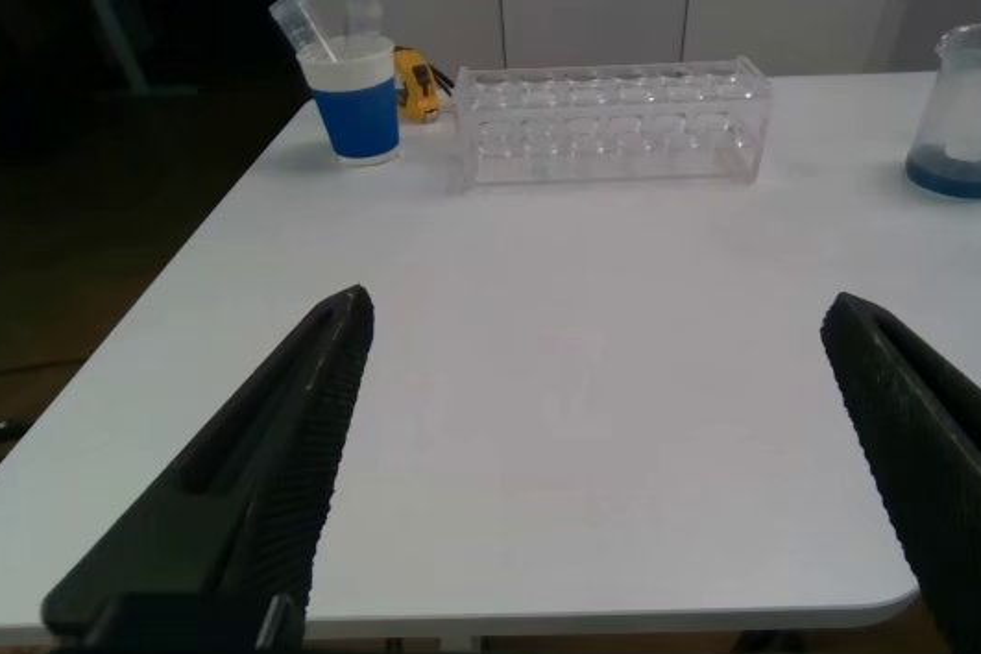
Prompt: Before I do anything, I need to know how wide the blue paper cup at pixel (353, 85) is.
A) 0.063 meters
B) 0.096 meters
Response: A

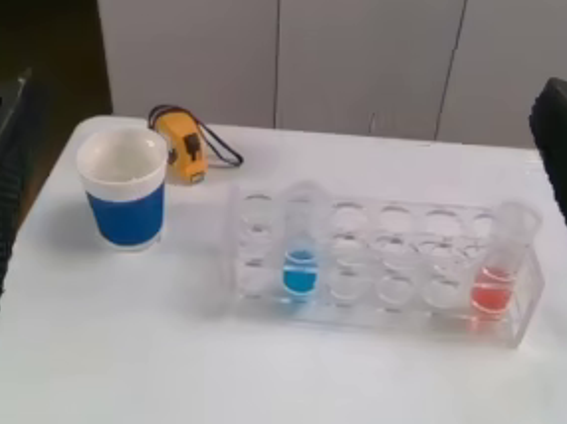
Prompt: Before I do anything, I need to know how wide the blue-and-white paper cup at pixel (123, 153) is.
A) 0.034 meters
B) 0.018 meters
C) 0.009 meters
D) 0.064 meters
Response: D

